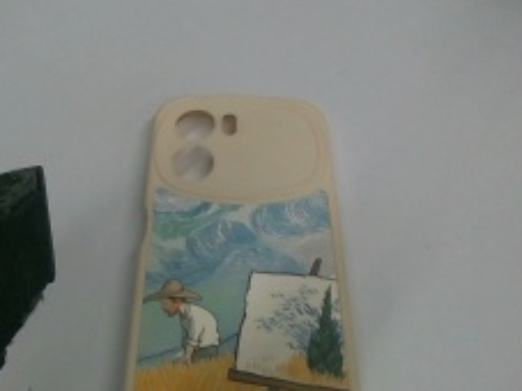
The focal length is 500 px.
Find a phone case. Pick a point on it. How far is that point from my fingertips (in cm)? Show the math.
Where the fingertips would meet: at (293, 185), depth ≈ 11.4 cm
Phone case: at (242, 357), depth ≈ 18.0 cm
Forward = object depth − fingertip depth = 18.0 − 11.4 = 6.6 cm
Right of the fingertips ≈ -1.2 cm
Down from the fingertips ≈ 6.7 cm
Total distance = √(forward² + right² + down²) = √(6.6² + (-1.2)² + 6.7²) = 9.5 cm
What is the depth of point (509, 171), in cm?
24.8
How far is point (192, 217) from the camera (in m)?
0.212
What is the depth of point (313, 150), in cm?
23.5
